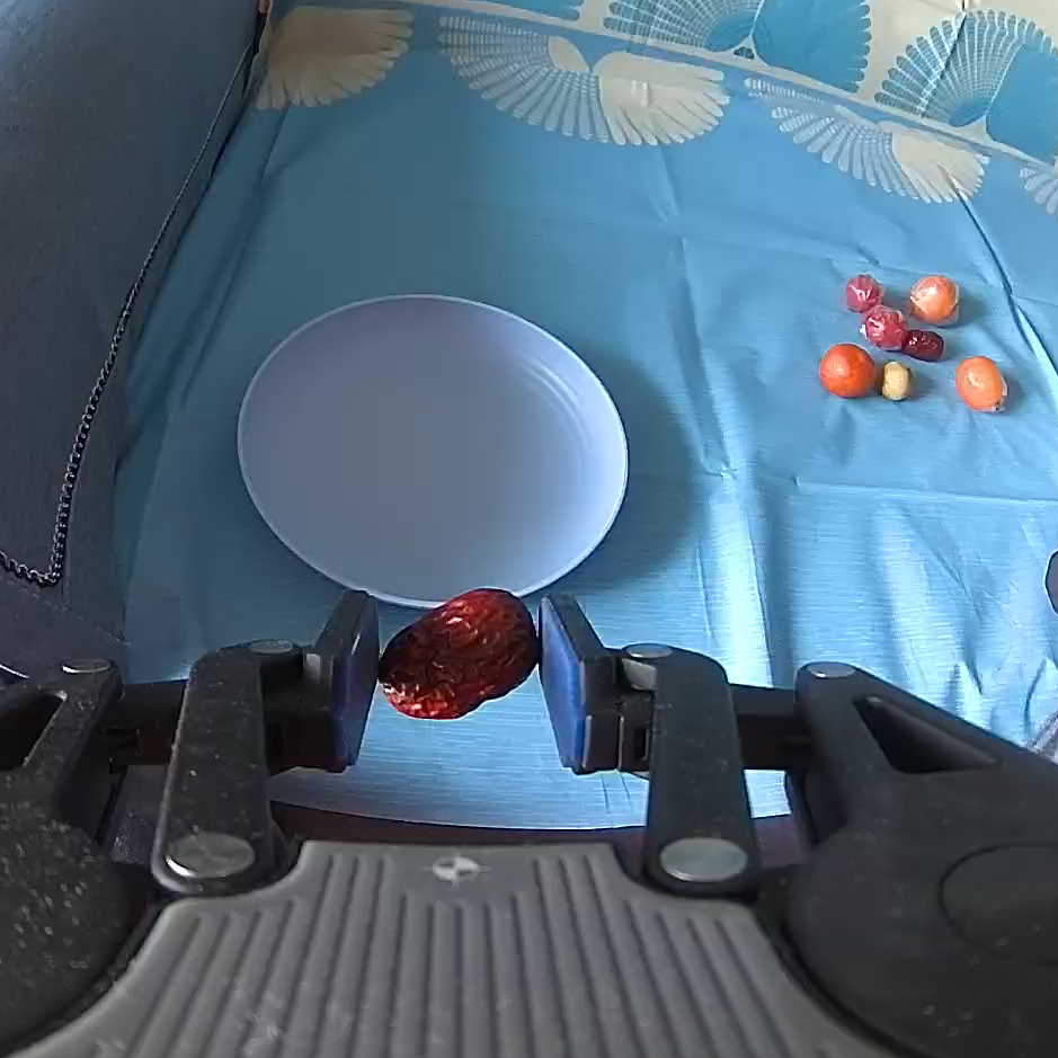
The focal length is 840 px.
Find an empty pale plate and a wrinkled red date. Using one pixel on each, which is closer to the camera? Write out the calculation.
Empty pale plate: pixel (432, 446), depth ≈ 44.5 cm
Wrinkled red date: pixel (456, 657), depth ≈ 14.0 cm
Depths: 14.0 < 44.5
Answer: wrinkled red date
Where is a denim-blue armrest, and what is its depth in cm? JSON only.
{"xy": [37, 131], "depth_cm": 36.5}
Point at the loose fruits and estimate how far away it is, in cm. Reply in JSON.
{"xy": [910, 345], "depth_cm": 54.0}
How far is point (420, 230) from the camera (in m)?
0.565
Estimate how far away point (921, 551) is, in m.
0.441
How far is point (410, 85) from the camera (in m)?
0.684
